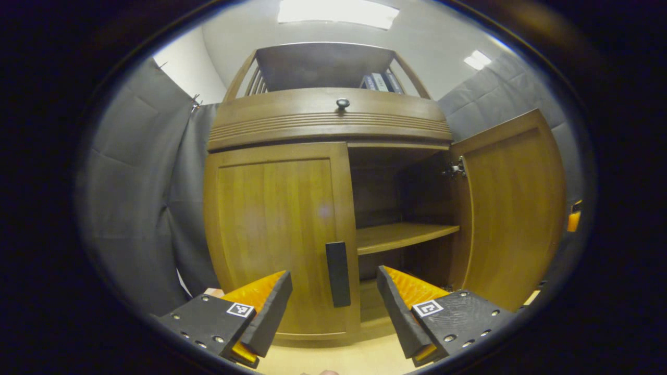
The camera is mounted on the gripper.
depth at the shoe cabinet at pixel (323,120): 12.7 inches
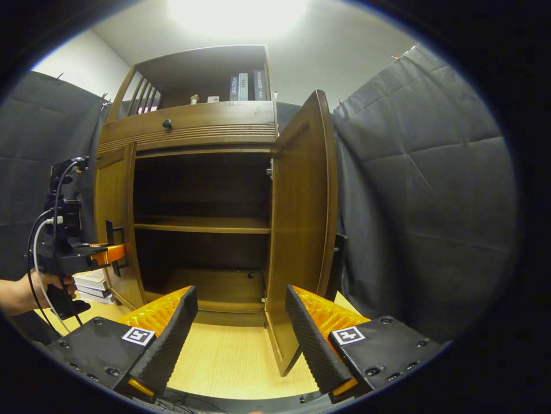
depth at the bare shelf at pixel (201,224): 18.9 inches
